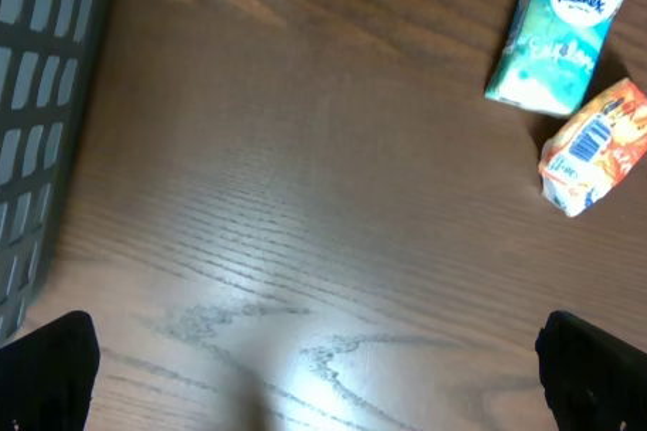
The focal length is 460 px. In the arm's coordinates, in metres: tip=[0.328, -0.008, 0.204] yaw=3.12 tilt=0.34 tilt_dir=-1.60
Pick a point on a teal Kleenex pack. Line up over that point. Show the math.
Teal Kleenex pack: pixel (566, 12)
Going straight down, the gripper lands at: (309, 190)
Offset right in the image ≈ 0.144 m
Offset up in the image ≈ 0.110 m
Image right, in the arm's axes = (cos(yaw), sin(yaw)) = (cos(3.12), sin(3.12)) = (-1.000, 0.022)
Image up, in the arm's axes = (-sin(yaw), cos(yaw)) = (-0.022, -1.000)
Move = offset right · image right + offset up · image up = 0.144 · (-1.000, 0.022) + 0.110 · (-0.022, -1.000) = (-0.146, -0.107) m
New position = tip + move = (0.328, -0.008) + (-0.146, -0.107) = (0.182, -0.115) m
Distance to move = √((-0.146)² + (-0.107)²) = 0.181 m
Lined up to begin with (within 0.02 m)? 0.181 ≥ 0.02, so no
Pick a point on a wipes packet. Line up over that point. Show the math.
Wipes packet: pixel (598, 146)
Going straight down, the gripper lands at: (309, 190)
Offset right in the image ≈ 0.163 m
Offset up in the image ≈ 0.035 m
Image right, in the arm's axes = (cos(yaw), sin(yaw)) = (cos(3.12), sin(3.12)) = (-1.000, 0.022)
Image up, in the arm's axes = (-sin(yaw), cos(yaw)) = (-0.022, -1.000)
Move = offset right · image right + offset up · image up = 0.163 · (-1.000, 0.022) + 0.035 · (-0.022, -1.000) = (-0.164, -0.031) m
New position = tip + move = (0.328, -0.008) + (-0.164, -0.031) = (0.164, -0.039) m
Distance to move = √((-0.164)² + (-0.031)²) = 0.167 m
Lined up to begin with (within 0.02 m)? 0.167 ≥ 0.02, so no
